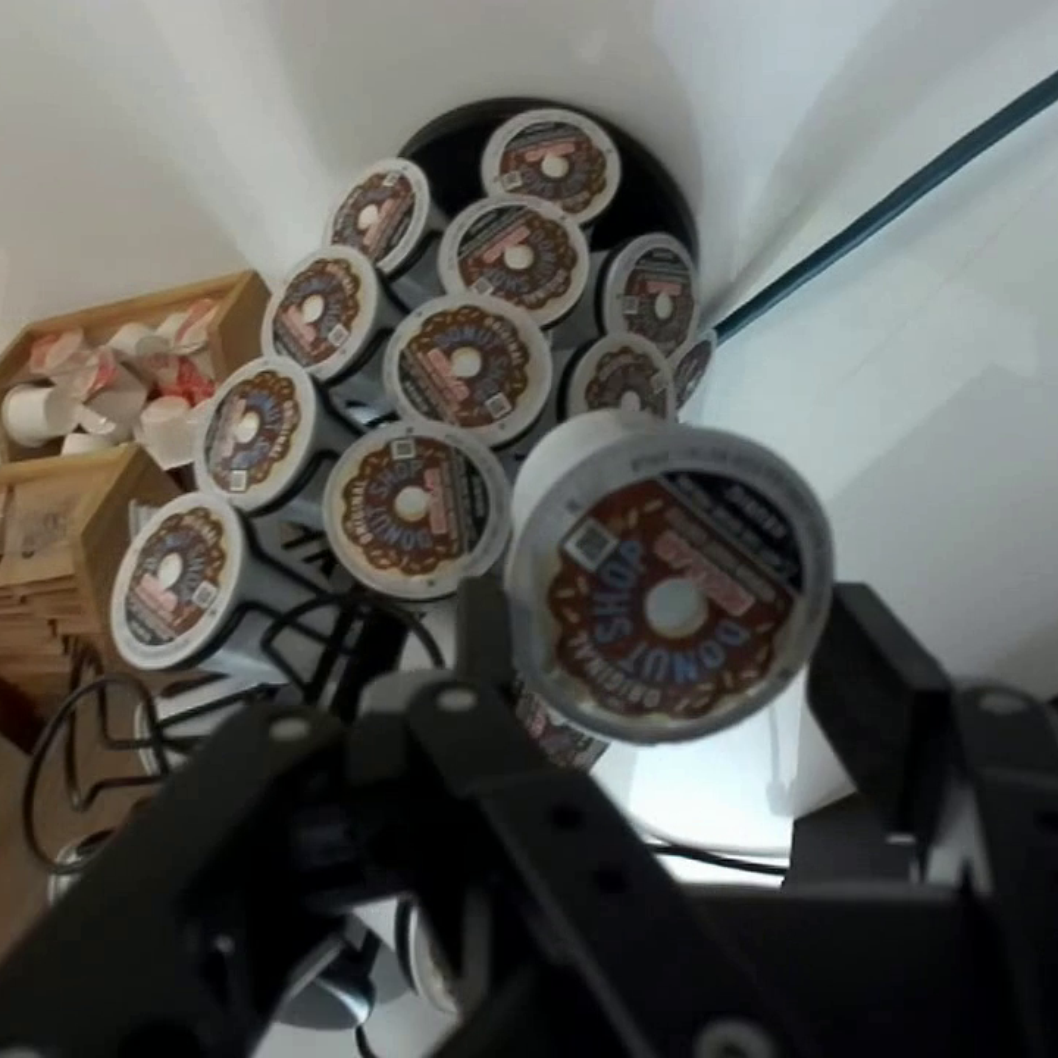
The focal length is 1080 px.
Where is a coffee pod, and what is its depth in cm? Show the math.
Position in the image: (669, 575)
Edges: (508, 565), (829, 597)
Span in the image = √((829 − 508)² + (597 − 565)²) = 323 px
Real span ≈ 4.8 cm
Distance = focal length × real span / span in the image = 1080 × 4.8 / 323 = 16.0 cm
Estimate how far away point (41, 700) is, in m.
0.565
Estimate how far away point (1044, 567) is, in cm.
55.8
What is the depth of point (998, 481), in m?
0.522
